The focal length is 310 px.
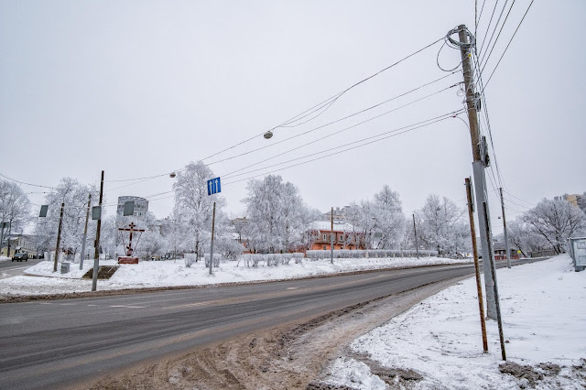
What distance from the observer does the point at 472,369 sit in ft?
13.8

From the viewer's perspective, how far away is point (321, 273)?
2881 cm

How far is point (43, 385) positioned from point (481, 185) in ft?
30.7

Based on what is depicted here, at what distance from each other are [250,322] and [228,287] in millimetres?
10381

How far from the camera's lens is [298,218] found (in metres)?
47.4

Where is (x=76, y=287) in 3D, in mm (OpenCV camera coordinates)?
(-12764, 5478, 18391)

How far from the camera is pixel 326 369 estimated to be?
4.66 meters

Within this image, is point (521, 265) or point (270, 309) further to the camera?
point (521, 265)

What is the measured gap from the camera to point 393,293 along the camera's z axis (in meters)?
14.8

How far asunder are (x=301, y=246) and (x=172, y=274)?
40.7 m

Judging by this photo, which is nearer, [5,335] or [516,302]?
[5,335]

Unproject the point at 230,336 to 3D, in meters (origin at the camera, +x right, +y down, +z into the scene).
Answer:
(-1.38, 3.12, 6.87)

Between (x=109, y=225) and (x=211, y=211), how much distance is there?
44.6 meters

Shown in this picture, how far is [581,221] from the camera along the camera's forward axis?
52875 mm

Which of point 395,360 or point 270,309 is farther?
point 270,309

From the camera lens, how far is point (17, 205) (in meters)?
47.2

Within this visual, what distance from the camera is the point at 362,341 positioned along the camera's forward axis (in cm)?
608

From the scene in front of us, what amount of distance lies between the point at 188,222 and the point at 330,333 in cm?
2968

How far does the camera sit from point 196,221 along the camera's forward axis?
34.3 metres

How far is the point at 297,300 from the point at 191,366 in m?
7.77

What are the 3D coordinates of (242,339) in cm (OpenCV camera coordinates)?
(-109, 308, 667)

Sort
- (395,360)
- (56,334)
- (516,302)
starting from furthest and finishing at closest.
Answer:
(516,302) > (56,334) > (395,360)

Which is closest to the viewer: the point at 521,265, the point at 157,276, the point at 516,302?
the point at 516,302
